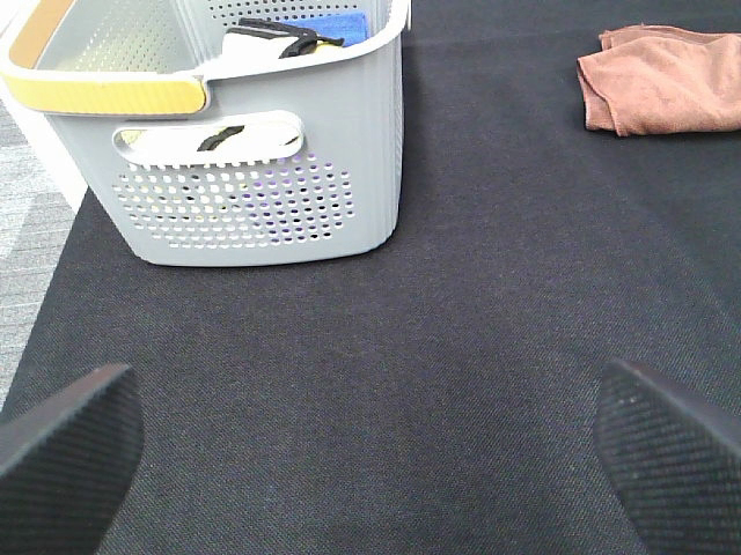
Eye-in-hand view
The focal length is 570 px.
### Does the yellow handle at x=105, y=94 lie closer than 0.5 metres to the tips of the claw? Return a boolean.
true

